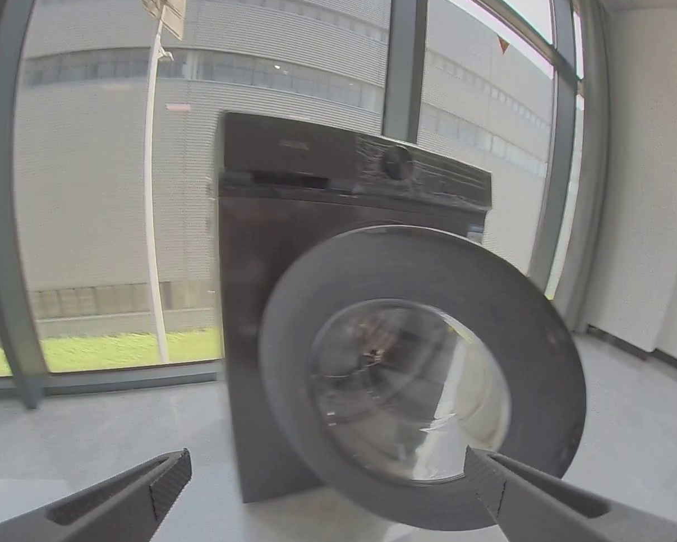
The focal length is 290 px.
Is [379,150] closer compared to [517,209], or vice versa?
[379,150]

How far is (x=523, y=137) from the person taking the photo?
61.14 inches

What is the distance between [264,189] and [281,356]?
10.04 inches

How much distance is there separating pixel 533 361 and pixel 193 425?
958 mm

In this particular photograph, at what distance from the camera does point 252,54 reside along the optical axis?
885mm

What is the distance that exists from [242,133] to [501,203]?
5.382ft

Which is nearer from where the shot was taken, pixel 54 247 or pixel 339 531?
pixel 339 531

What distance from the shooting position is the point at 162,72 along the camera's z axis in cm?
77.1

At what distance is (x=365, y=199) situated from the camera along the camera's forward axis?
0.481m

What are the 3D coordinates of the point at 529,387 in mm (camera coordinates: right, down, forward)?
(208, 120, 267)

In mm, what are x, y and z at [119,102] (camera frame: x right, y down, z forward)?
(-693, -573, 738)

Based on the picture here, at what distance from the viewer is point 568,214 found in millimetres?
1848

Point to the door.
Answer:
(423,372)

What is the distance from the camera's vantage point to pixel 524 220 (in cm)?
176.6

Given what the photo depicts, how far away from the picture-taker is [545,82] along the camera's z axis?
157.1 centimetres

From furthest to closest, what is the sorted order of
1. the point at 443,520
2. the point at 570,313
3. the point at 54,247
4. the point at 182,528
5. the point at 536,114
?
the point at 570,313, the point at 536,114, the point at 54,247, the point at 182,528, the point at 443,520

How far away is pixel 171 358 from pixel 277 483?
71.1 cm

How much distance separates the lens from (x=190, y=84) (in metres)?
0.825
